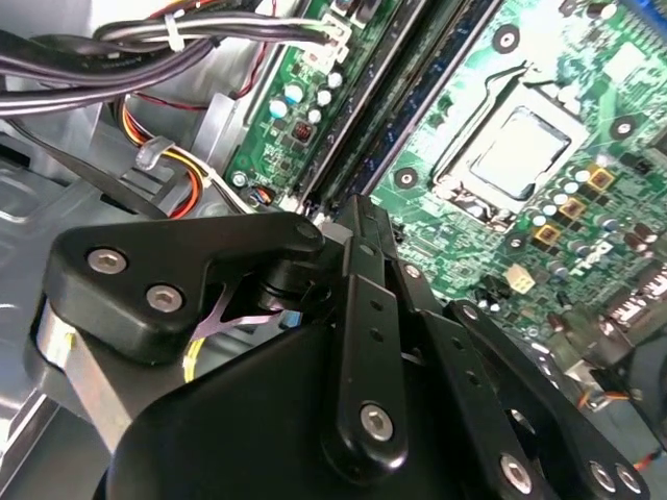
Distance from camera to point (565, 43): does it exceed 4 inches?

yes

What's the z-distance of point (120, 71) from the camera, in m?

0.130 metres

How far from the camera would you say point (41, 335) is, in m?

0.079 metres

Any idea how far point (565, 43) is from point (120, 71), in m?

0.179 metres

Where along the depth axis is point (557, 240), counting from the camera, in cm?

23.0 centimetres

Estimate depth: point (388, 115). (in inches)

7.5 inches

